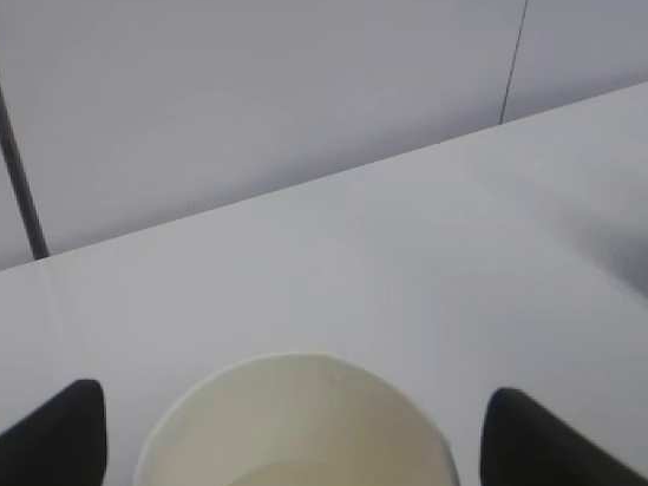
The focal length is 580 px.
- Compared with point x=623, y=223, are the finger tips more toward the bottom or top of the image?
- Bottom
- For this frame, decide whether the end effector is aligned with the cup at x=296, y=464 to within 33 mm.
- No
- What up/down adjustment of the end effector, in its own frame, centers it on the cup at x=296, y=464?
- Down: 4.7 cm
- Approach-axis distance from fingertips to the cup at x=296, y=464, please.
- 3.8 cm
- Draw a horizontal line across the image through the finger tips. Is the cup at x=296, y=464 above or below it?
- Below
